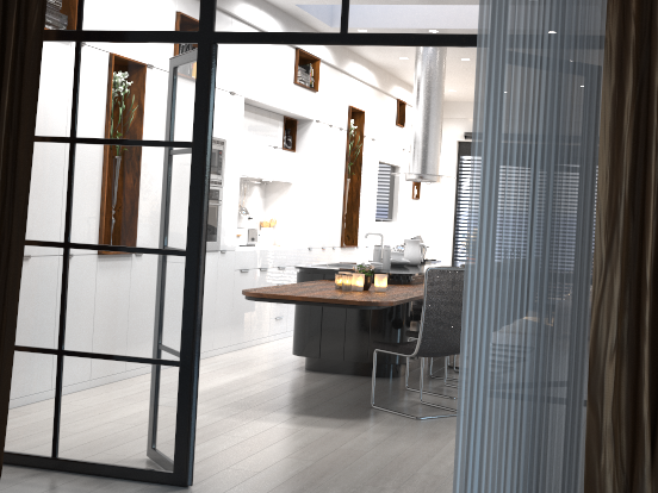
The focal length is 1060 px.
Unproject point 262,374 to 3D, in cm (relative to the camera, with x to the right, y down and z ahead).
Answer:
(-53, 104, 869)

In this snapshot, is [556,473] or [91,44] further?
[91,44]

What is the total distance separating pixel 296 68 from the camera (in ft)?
36.5

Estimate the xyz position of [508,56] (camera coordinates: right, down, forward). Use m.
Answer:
(0.74, -0.78, 4.30)

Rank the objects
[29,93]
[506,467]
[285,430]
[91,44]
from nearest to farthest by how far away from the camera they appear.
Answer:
[506,467]
[29,93]
[91,44]
[285,430]

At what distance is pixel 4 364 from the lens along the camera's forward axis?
4.85m

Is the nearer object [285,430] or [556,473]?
[556,473]

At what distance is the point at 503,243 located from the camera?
4.30 metres

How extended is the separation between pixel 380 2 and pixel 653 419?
2162 mm

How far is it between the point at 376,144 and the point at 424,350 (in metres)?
7.45

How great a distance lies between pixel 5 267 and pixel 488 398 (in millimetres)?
2293

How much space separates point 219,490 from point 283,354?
498 centimetres

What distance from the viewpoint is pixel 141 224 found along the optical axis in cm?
512

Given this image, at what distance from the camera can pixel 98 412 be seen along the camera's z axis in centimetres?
520

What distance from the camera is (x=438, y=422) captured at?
6970 mm

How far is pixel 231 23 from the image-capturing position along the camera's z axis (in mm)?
4968

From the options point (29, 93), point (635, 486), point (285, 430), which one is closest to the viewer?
point (635, 486)

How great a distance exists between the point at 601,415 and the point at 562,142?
43.3 inches

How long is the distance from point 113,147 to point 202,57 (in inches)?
24.5

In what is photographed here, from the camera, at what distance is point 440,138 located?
11.5 m

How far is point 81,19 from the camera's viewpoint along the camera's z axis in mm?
5211

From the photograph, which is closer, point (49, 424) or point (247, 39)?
point (247, 39)

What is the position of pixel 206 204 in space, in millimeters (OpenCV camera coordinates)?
(-571, -200, 5003)
